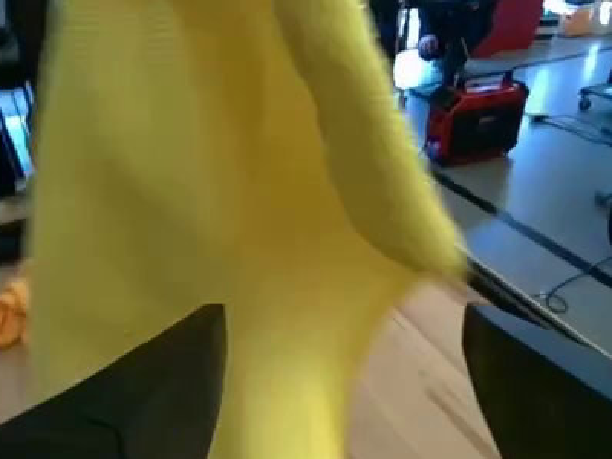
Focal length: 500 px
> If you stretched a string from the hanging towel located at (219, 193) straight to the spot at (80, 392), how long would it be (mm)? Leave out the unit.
73
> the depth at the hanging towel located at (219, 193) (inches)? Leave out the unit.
5.1
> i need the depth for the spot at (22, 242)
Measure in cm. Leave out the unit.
62.7
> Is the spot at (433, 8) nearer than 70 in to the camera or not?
No.
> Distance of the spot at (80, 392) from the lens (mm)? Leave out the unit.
65
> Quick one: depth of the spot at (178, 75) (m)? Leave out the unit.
0.126
